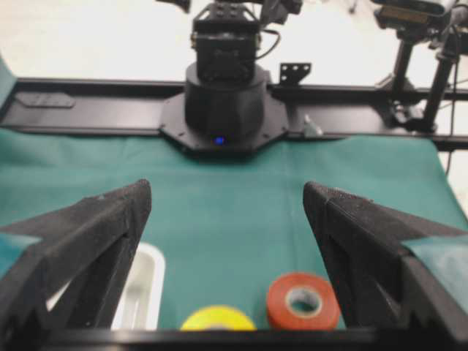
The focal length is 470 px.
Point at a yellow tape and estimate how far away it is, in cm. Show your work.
Position in the image: (213, 317)
Endpoints: (188, 318), (248, 317)
Apparent size = √((248 - 188)² + (318 - 317)²) = 60 px
True size ≈ 5.8 cm
Depth = focal length × true size / apparent size = 470 × 5.8 / 60 = 45.4 cm
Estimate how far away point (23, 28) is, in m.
3.034
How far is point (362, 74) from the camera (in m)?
2.443
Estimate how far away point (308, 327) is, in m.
0.448
